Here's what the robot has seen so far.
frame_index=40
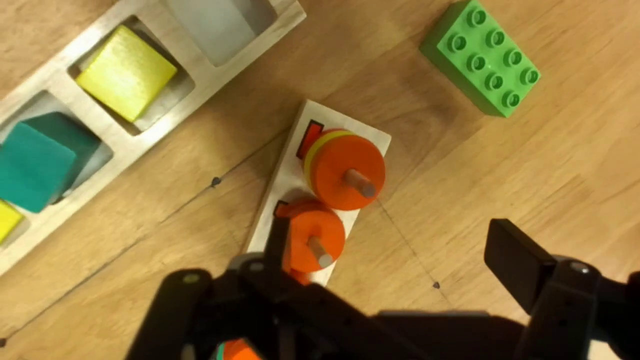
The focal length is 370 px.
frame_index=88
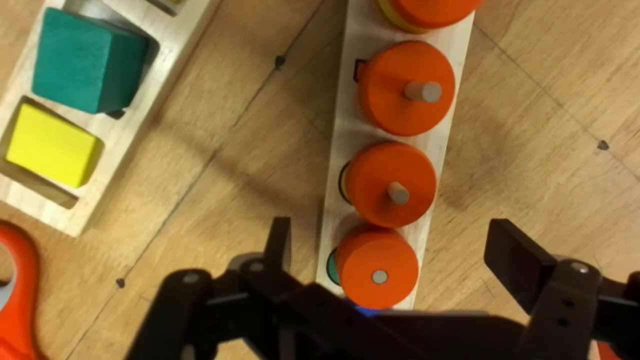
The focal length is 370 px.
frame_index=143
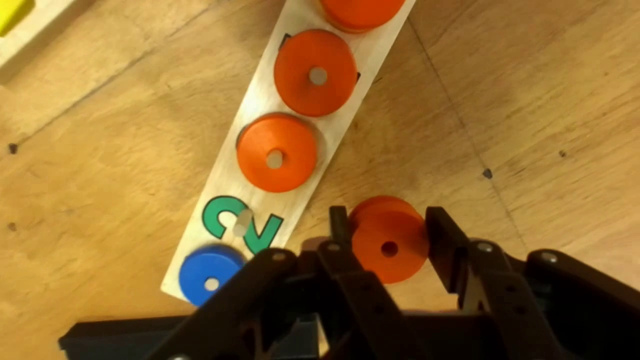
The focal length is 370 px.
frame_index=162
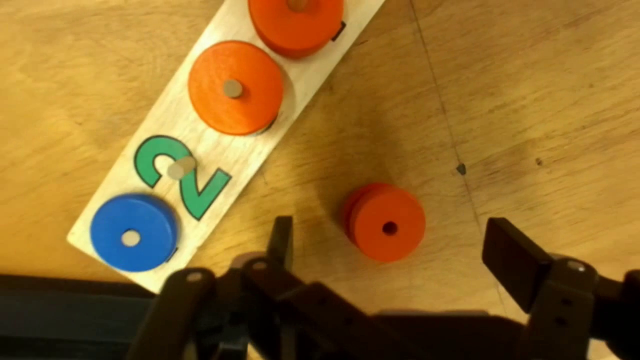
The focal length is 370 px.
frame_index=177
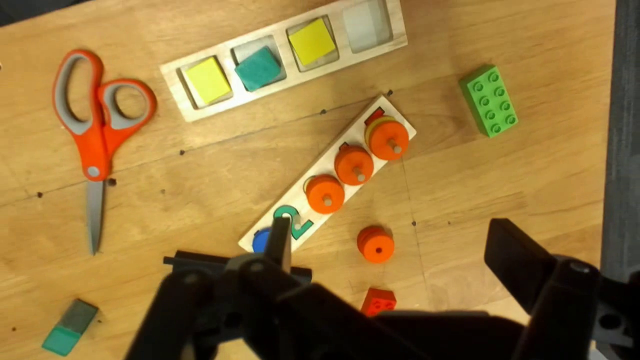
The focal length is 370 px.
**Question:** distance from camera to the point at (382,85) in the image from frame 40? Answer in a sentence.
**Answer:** From the lens, the point at (382,85) in the image from frame 40 is about 20.9 cm away.

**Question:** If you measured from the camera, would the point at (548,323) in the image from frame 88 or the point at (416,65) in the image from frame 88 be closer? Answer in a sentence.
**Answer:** In the depth comparison of the point at (548,323) in the image from frame 88 and the point at (416,65) in the image from frame 88, the closer one is the point at (548,323) in the image from frame 88.

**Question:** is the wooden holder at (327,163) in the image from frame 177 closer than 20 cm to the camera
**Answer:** No

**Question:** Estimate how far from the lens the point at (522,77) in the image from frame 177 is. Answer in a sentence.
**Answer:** Measured from the camera, the point at (522,77) in the image from frame 177 is 36.8 cm away.

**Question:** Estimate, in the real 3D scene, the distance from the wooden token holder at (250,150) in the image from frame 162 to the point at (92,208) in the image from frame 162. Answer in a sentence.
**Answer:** Measured point to point, the wooden token holder at (250,150) in the image from frame 162 and the point at (92,208) in the image from frame 162 are 7.9 cm apart.

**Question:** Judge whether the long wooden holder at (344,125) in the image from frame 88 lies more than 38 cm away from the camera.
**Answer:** No

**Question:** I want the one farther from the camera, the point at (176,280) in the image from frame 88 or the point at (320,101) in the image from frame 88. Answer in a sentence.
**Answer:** Comparing the point at (320,101) in the image from frame 88 and the point at (176,280) in the image from frame 88, the more distant object is the point at (320,101) in the image from frame 88.

